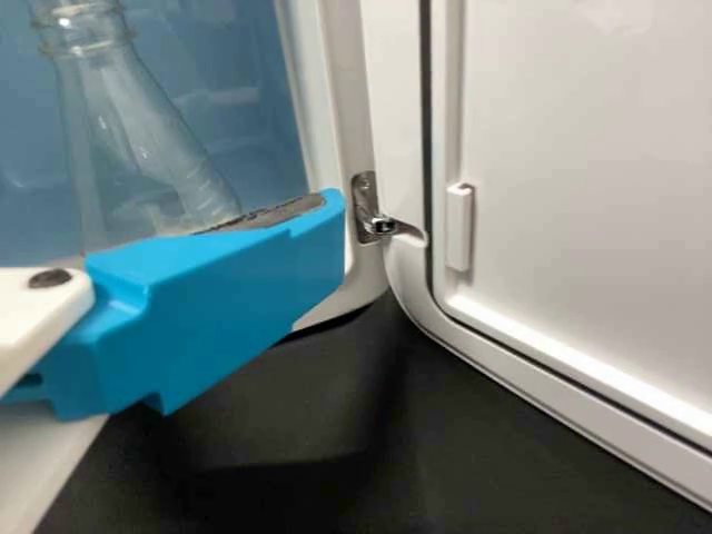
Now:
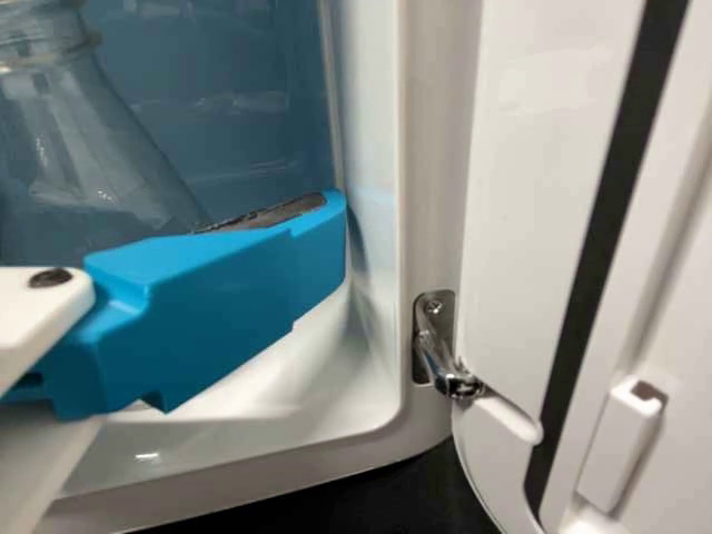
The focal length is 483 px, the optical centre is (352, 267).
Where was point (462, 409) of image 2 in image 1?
[387, 247]
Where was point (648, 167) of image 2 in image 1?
[436, 61]
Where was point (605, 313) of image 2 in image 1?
[437, 145]
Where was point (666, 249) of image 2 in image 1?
[454, 102]
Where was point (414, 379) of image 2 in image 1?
[360, 241]
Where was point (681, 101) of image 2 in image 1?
[441, 27]
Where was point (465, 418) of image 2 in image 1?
[390, 252]
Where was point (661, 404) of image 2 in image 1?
[472, 190]
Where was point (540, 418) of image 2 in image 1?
[424, 228]
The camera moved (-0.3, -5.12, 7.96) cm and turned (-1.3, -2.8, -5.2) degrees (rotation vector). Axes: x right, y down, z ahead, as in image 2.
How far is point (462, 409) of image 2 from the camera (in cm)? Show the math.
In image 1: (387, 247)
Lens distortion: small
With the camera's turn undone = (387, 247) rotated by (1.3, 2.8, 5.2) degrees = (413, 240)
Shift in y = 240 − 409 = -169 px
Pixels from centre = 240 − 267 = -27 px
Depth = (focal length × move down − pixels from centre × move ahead) ÷ shift = (483 × (-5.12) − (-27) × 7.96) ÷ (-169) = (-2472.96 − (-214.92)) ÷ (-169) = -2258.04 ÷ (-169) = 13.4 cm
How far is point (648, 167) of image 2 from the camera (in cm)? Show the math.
In image 1: (436, 61)
Lens distortion: small
With the camera's turn undone = (436, 61) rotated by (1.3, 2.8, 5.2) degrees = (481, 55)
Shift in x = 481 − 648 = -167 px
Pixels from centre = 481 − 352 = 129 px
Depth = (focal length × move right − pixels from centre × move ahead) ÷ shift = (483 × (-0.3) − 129 × 7.96) ÷ (-167) = (-144.9 − 1026.84) ÷ (-167) = -1171.74 ÷ (-167) = 7.0 cm
